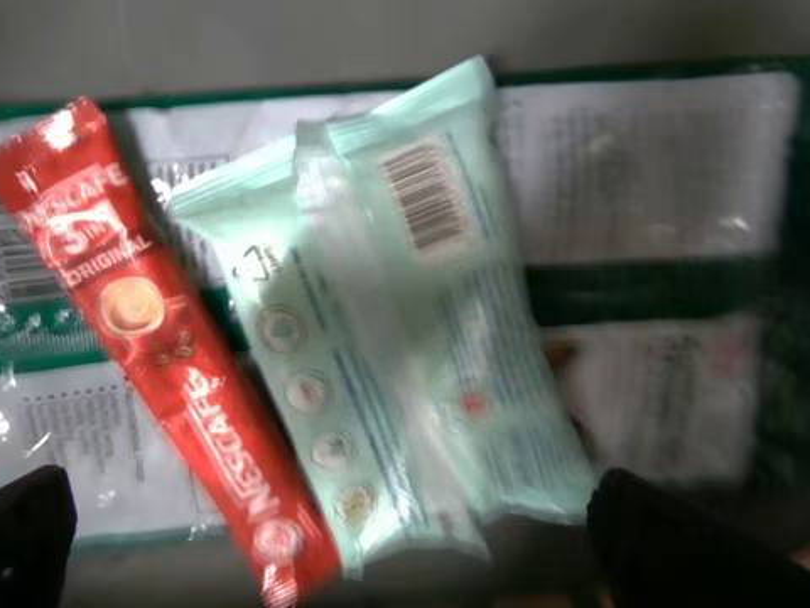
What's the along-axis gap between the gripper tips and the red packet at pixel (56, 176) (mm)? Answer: 77 mm
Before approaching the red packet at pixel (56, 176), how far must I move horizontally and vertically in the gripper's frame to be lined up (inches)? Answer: 2.9 in left and 1.5 in up
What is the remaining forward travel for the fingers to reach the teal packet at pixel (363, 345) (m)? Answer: 0.064 m
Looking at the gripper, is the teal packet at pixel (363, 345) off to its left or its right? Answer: right
